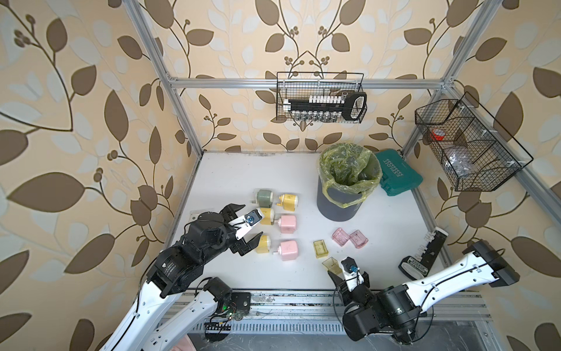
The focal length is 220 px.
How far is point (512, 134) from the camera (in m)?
0.65
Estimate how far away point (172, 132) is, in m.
1.03
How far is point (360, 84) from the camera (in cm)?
91.3
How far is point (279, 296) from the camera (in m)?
0.78
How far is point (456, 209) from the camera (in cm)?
89.0
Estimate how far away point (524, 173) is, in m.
0.60
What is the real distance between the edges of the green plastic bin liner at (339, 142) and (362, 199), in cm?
23.9
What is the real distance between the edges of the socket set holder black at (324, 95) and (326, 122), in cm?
11.3
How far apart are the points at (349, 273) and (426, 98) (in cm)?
88.8
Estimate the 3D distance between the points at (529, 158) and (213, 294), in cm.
97.1
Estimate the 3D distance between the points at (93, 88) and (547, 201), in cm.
124.8
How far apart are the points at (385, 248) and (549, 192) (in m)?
0.50
